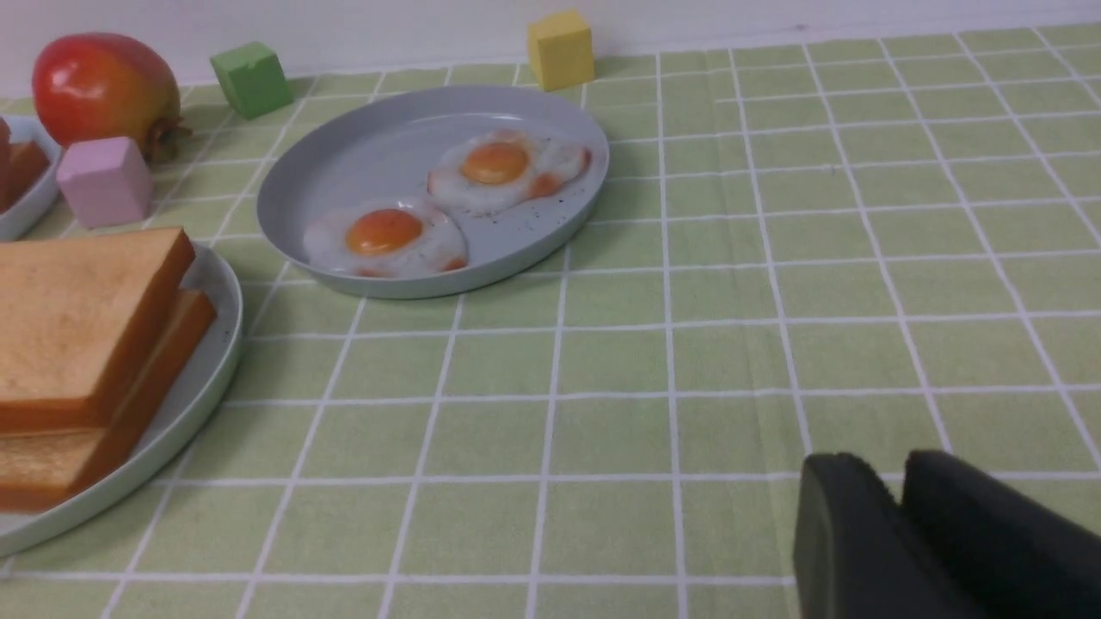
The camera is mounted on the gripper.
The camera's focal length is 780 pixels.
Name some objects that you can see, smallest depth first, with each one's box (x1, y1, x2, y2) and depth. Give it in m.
1. toasted bread slice: [0, 290, 216, 512], 0.286 m
2. toasted bread slice: [0, 228, 195, 434], 0.314 m
3. gray plate: [0, 245, 243, 557], 0.329 m
4. fried egg: [303, 198, 468, 279], 0.382 m
5. fried egg: [427, 130, 592, 217], 0.420 m
6. pink cube: [57, 137, 153, 229], 0.421 m
7. gray plate: [0, 115, 62, 242], 0.443 m
8. gray plate: [256, 86, 610, 298], 0.466 m
9. toasted bread slice: [0, 140, 50, 211], 0.478 m
10. yellow cube: [527, 9, 595, 91], 0.488 m
11. green cube: [211, 42, 293, 120], 0.507 m

